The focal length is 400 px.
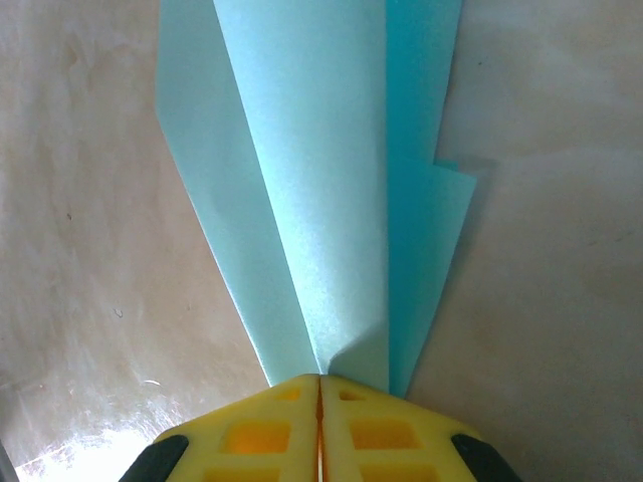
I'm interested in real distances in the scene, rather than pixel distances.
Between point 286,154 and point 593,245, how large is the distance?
0.204 feet

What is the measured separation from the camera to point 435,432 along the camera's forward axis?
64 mm

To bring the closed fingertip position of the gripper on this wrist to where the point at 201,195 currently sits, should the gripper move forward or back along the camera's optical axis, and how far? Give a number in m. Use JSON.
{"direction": "forward", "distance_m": 0.023}

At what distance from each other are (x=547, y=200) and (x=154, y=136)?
0.12 meters

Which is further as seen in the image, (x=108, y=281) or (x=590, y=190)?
(x=108, y=281)

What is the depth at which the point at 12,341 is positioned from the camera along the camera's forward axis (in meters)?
0.24

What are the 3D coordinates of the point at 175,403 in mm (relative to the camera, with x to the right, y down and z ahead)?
(-51, 55, 136)

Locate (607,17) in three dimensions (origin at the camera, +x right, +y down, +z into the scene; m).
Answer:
(0.042, -0.034, 0.058)

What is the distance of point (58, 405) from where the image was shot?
20.2cm

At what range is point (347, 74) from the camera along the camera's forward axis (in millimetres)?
79

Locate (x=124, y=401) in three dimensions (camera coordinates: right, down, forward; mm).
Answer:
(-80, 63, 158)

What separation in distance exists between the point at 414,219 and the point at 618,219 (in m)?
0.03

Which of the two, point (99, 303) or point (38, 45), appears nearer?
point (99, 303)

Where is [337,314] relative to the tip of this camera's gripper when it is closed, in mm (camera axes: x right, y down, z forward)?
(3, -20, -7)

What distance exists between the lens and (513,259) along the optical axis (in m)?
0.07

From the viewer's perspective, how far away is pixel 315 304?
0.295 feet

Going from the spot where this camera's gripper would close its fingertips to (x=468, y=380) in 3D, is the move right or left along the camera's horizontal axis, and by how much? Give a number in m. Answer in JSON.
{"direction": "right", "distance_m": 0.027}

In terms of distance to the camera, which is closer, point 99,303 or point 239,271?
point 239,271

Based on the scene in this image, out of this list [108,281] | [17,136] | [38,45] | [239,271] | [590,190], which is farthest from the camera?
[17,136]

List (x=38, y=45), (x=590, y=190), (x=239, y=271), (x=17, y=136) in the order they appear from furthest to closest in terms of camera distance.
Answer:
1. (x=17, y=136)
2. (x=38, y=45)
3. (x=239, y=271)
4. (x=590, y=190)

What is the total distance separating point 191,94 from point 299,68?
4.5 centimetres

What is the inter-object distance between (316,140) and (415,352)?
0.160 ft

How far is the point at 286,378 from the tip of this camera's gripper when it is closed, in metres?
0.01

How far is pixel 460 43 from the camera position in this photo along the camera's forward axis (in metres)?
0.07

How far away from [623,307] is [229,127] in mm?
94

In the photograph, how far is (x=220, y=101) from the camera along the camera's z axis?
4.21 inches

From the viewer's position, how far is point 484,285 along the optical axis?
7.2 centimetres
